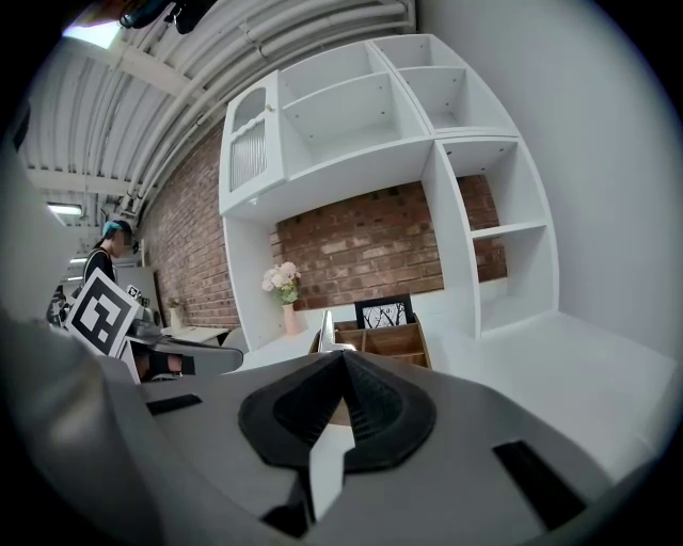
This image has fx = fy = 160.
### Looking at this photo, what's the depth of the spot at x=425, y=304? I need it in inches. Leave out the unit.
21.8

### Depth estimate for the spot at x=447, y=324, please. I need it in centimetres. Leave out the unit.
43.1

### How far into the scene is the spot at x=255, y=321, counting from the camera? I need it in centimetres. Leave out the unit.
55.7

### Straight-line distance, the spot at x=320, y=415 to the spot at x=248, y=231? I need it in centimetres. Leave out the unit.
68.9

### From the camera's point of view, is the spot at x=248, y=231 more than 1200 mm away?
no

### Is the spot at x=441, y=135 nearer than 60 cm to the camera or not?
yes

